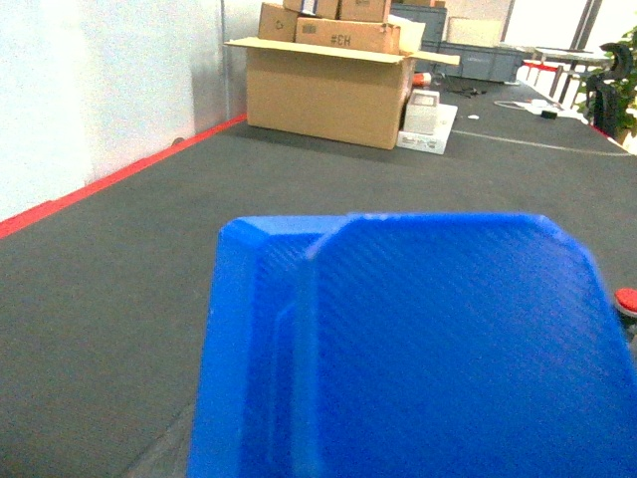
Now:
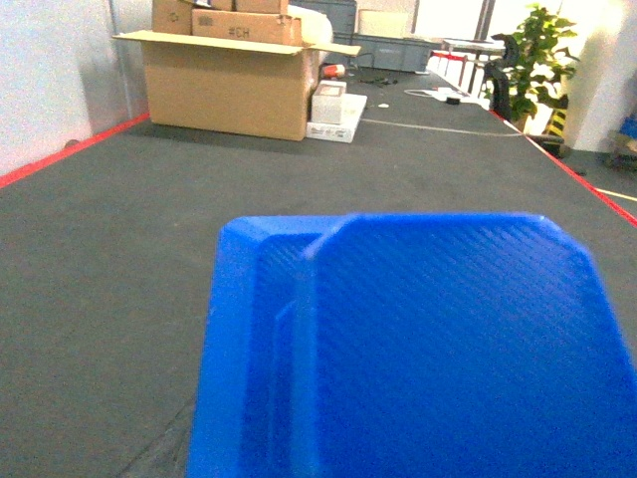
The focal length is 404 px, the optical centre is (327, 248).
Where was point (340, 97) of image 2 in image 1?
[435, 107]
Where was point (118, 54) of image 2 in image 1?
[225, 59]
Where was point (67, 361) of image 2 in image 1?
[181, 351]
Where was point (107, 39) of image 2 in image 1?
[216, 45]
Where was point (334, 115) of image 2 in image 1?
[428, 125]
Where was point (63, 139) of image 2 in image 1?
[171, 137]
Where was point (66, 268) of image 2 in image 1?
[177, 260]
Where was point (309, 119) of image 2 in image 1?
[401, 129]
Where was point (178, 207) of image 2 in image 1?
[275, 209]
